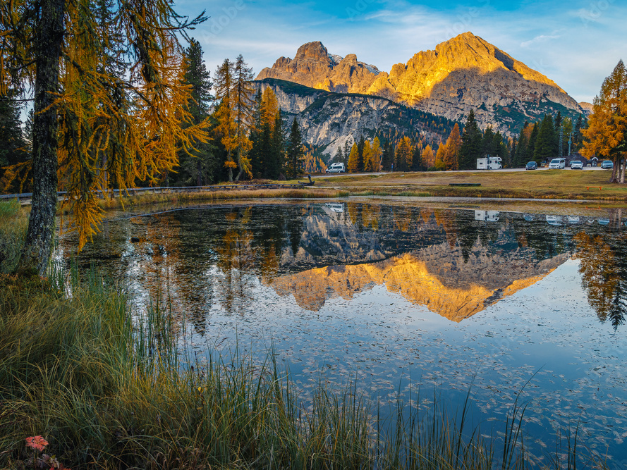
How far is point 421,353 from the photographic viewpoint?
599cm

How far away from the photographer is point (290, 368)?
536cm

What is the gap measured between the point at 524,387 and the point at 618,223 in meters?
21.5

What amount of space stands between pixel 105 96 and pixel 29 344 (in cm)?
432

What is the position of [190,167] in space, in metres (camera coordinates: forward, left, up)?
(45.39, 14.90, 8.18)

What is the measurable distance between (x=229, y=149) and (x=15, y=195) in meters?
25.6

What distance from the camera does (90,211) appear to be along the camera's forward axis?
7.34 metres

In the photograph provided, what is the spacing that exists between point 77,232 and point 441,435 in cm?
1892

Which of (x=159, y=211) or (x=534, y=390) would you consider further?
(x=159, y=211)

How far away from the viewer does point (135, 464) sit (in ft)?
10.3

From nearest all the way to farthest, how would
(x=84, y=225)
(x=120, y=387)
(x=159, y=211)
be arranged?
(x=120, y=387) < (x=84, y=225) < (x=159, y=211)

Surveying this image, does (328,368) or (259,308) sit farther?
(259,308)

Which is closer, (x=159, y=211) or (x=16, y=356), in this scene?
(x=16, y=356)

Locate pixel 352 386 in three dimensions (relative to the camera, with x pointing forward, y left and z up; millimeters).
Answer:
(5050, -522, -2038)

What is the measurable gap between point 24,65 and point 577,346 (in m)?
10.2

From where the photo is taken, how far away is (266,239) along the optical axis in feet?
55.1

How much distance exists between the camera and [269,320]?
7364 millimetres

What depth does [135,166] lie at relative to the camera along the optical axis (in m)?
7.40

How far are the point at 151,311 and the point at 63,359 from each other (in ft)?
5.74

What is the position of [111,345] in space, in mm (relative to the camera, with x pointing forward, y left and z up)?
(4811, 2581, -1417)

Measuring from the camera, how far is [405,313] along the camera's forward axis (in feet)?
26.0

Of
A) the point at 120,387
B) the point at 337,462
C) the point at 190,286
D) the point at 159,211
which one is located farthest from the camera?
the point at 159,211

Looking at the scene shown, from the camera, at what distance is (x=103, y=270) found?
35.0 feet
